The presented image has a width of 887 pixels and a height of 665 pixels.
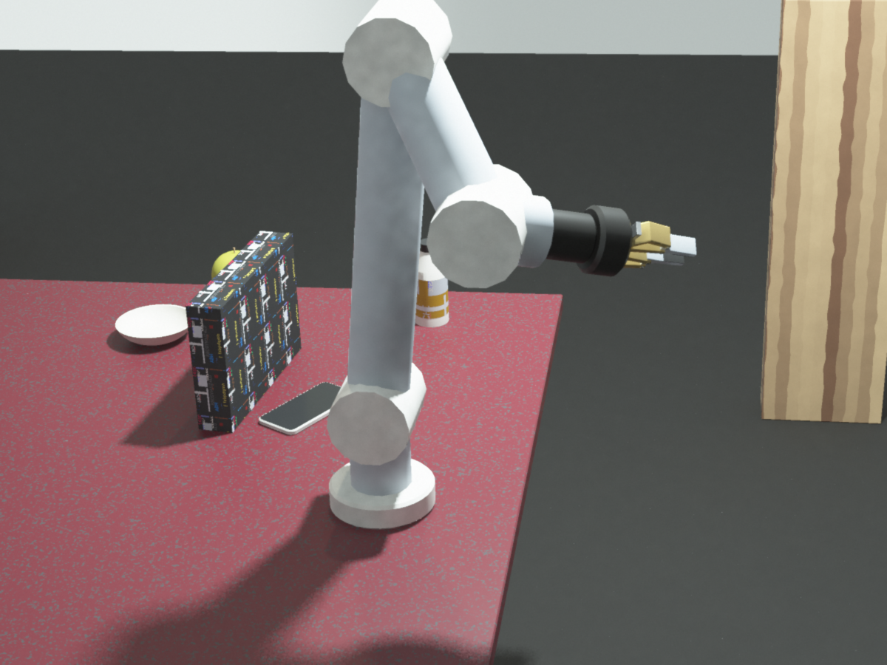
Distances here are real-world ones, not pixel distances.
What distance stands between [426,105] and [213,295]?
1.975 feet

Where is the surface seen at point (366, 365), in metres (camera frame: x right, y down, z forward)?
(-0.095, 0.041, 2.096)

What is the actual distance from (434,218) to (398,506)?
0.467 meters

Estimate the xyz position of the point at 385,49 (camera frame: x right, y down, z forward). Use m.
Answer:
(-0.065, -0.319, 1.897)

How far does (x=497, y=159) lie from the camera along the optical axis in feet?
19.309

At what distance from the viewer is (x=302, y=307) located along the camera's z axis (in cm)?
280.5

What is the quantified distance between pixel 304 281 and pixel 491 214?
3.181 m

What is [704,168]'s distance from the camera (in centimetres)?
573.9

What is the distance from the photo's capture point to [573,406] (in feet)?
13.799

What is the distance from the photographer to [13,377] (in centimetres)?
260.1

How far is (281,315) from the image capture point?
8.403 ft

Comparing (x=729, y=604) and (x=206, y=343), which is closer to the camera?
(x=206, y=343)

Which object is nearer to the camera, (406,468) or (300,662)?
(300,662)

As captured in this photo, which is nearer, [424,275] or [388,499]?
[388,499]

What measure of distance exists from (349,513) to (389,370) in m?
0.204

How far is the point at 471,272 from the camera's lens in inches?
73.45

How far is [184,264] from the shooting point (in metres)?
5.123
